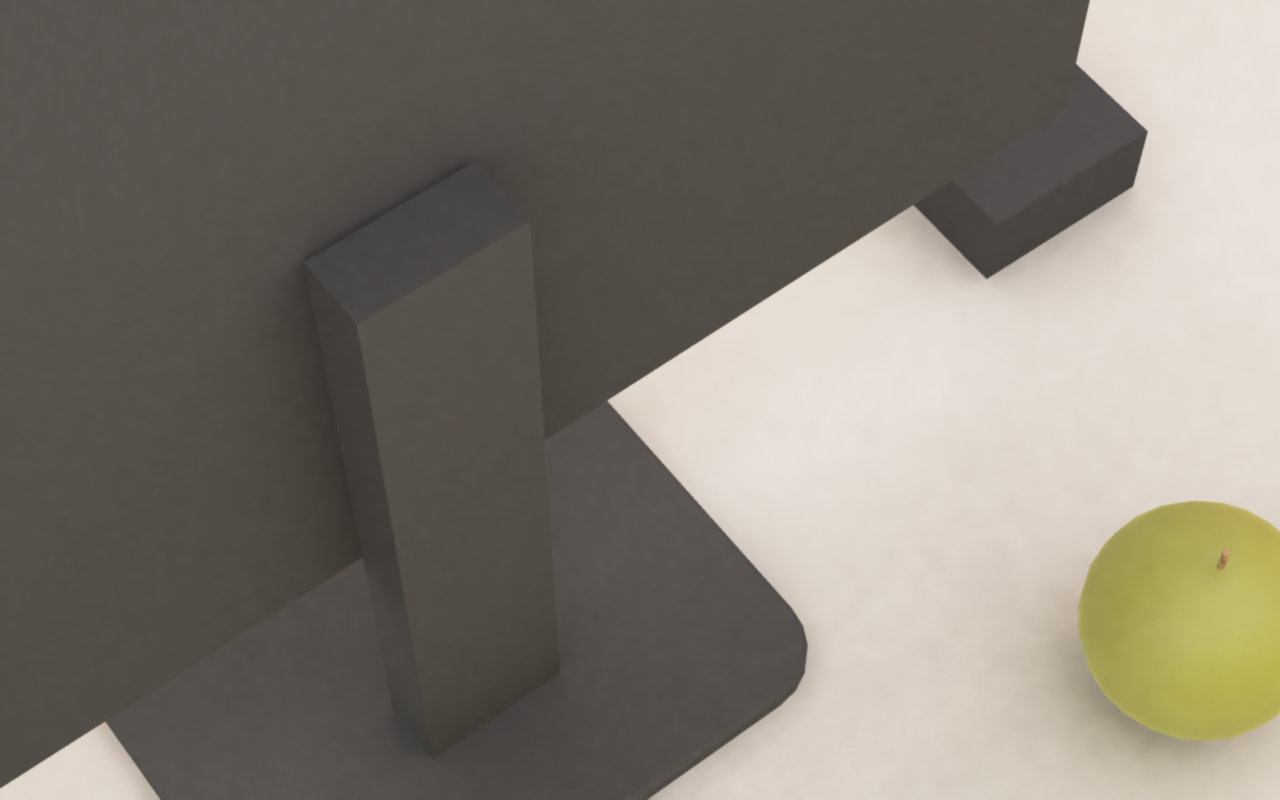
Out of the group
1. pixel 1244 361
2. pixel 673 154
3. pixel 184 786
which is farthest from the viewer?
pixel 1244 361

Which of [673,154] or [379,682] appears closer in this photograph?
[673,154]

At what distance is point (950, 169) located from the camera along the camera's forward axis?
87.4cm

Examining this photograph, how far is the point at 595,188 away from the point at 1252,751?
334 millimetres

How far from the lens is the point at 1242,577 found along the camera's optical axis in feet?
2.764

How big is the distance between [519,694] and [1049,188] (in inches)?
11.31

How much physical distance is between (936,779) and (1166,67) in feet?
1.122

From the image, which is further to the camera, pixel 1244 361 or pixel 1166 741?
pixel 1244 361

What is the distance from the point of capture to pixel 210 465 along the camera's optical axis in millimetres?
706

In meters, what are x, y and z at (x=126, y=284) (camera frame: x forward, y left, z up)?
(0.624, 0.127, 0.028)

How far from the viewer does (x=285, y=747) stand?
2.895 feet

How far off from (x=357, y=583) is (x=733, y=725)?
0.146m

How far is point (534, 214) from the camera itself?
0.721 meters

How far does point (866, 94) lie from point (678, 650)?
221mm

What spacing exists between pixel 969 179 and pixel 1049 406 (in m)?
0.093

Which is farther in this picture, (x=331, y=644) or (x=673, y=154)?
(x=331, y=644)

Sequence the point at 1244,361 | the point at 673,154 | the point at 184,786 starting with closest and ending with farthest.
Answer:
the point at 673,154 < the point at 184,786 < the point at 1244,361

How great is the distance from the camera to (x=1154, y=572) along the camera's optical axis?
0.848m

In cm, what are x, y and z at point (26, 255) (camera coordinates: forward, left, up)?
(59.1, 14.3, 3.4)

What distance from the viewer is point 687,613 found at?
35.83 inches

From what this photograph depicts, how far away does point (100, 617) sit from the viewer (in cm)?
72.6

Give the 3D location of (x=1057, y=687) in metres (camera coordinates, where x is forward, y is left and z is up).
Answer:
(0.905, -0.149, -0.103)

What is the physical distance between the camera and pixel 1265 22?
3.513ft
